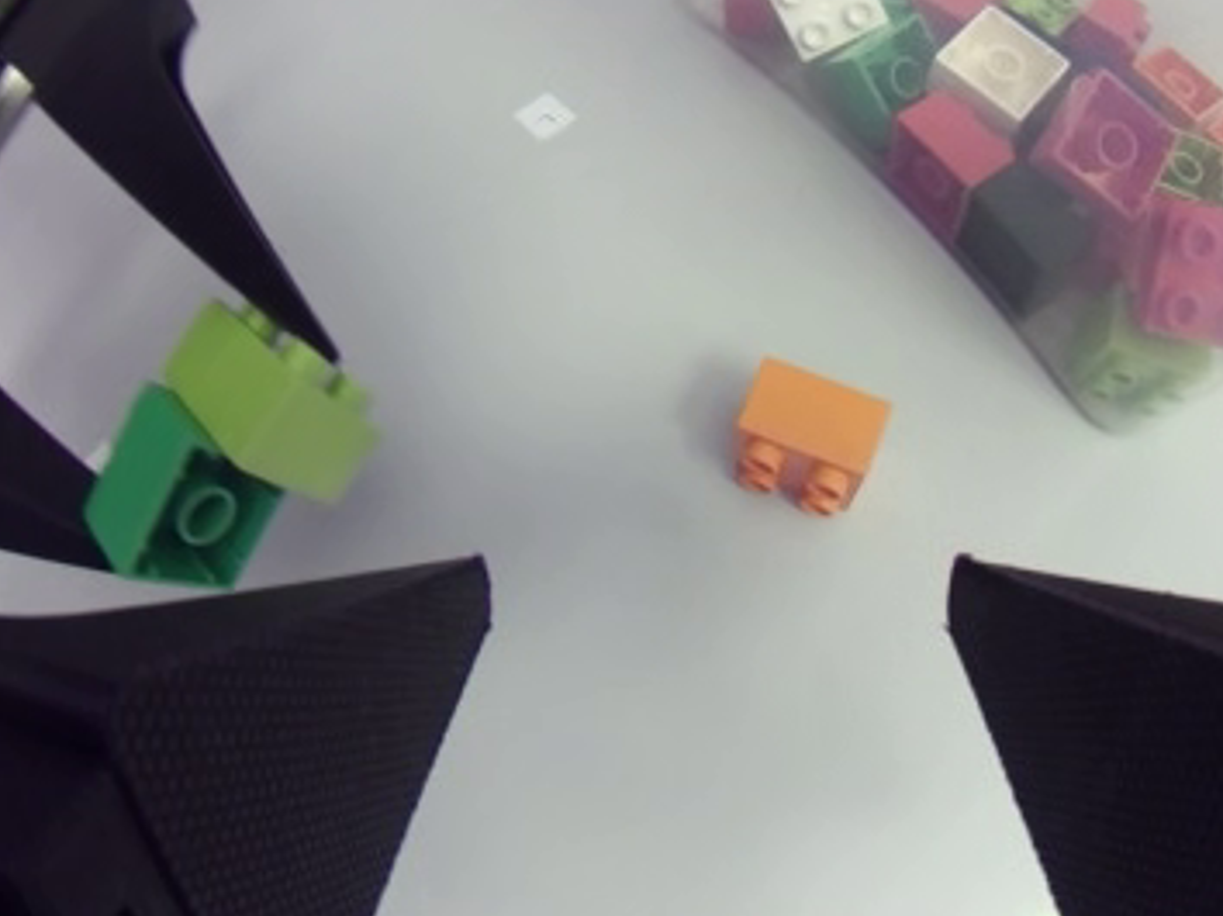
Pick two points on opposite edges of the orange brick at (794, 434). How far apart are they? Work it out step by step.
Real size ≈ 3.1 cm
Edge pixels: (740, 413), (868, 465)
Size in pixels = sqrt((868 - 740)^2 + (465 - 413)^2) = 138 px
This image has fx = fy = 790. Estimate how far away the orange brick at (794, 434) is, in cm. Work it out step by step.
Distance from the camera = focal length * real size / size in pixels = 790 * 3.1 / 138 = 17.7 cm
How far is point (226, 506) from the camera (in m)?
0.125
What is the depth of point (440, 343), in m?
0.219
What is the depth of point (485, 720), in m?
0.176
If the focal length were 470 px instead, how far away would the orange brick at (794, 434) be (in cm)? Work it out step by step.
Distance from the camera = focal length * real size / size in pixels = 470 * 3.1 / 138 = 10.6 cm
